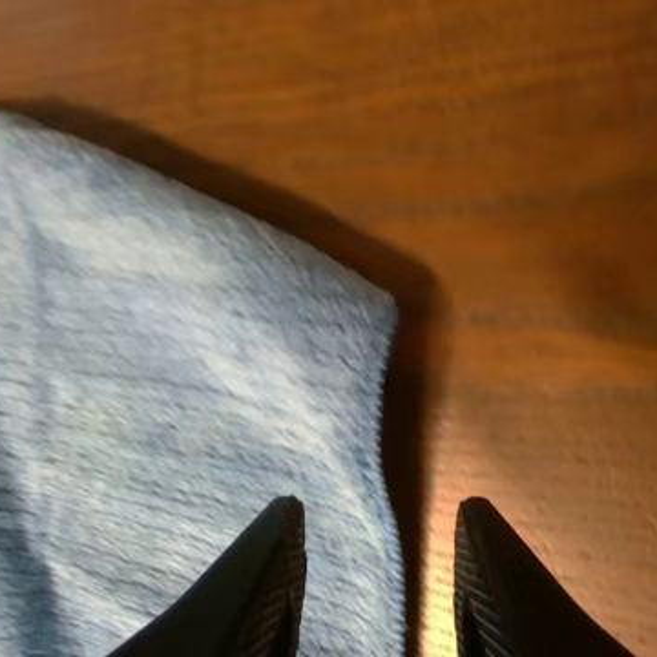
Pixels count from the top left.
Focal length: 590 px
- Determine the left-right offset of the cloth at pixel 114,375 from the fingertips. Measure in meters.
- Left 0.093 meters
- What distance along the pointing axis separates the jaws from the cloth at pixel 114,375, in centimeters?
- 10.8 centimeters
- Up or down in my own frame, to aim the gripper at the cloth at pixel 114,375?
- Down
